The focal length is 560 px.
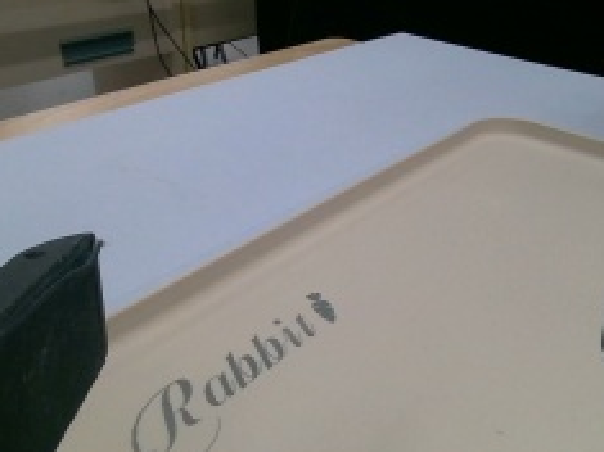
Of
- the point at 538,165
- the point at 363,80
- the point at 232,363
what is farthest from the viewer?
the point at 363,80

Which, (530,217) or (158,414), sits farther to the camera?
(530,217)

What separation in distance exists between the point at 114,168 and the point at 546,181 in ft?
0.89

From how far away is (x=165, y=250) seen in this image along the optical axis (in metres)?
0.27

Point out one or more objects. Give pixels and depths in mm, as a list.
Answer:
- tray (469, 340): 224 mm

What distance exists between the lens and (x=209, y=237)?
28.5 cm

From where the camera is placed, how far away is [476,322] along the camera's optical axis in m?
0.23

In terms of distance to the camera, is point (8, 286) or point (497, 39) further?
point (497, 39)

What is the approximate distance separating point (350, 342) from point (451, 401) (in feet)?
0.14

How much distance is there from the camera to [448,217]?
30.6 cm

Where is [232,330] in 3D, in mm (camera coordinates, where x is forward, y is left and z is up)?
(224, 28, -42)

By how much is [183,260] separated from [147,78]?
4.487 feet

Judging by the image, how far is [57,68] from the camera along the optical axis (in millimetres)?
1335

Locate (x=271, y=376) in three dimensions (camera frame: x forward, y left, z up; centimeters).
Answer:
(20.4, 1.1, -5.5)

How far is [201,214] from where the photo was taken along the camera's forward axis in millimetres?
305

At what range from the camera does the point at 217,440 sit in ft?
0.59

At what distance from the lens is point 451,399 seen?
198 millimetres

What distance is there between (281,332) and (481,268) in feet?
0.35
